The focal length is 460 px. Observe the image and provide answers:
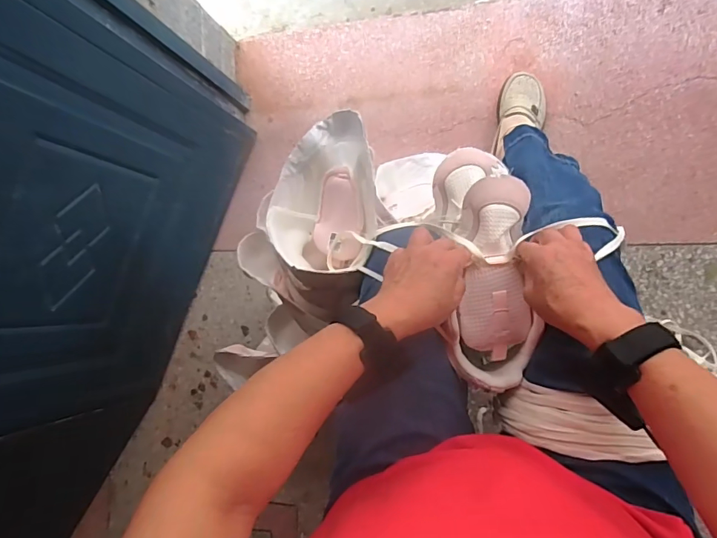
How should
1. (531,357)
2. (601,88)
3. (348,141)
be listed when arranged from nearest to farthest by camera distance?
(531,357), (348,141), (601,88)

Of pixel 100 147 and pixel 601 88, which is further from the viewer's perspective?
pixel 601 88

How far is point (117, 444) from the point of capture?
1.055m

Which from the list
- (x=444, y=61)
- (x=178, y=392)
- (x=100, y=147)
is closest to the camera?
(x=100, y=147)

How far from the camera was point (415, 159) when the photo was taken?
2.916ft

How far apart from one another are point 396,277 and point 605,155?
0.646 meters

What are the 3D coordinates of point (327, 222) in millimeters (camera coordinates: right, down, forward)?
(-41, -63, 627)

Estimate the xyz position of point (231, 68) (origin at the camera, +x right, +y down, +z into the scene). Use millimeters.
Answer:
(-295, -467, 1070)

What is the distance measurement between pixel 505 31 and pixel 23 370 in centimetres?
111.6

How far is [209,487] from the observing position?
28.7 cm

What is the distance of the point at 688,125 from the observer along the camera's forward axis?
830 mm

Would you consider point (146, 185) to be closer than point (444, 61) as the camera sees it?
Yes

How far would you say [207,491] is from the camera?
285 millimetres

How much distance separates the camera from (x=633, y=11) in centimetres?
87.8

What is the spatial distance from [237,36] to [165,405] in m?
0.904

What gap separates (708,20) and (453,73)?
0.478 m

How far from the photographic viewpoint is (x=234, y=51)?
3.577ft

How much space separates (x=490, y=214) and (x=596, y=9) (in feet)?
2.327

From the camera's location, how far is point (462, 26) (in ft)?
3.155

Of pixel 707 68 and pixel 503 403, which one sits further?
pixel 707 68

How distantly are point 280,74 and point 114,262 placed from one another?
55.9cm

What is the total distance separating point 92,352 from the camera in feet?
2.932

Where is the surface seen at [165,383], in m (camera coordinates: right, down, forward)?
(-0.445, 0.264, 1.068)
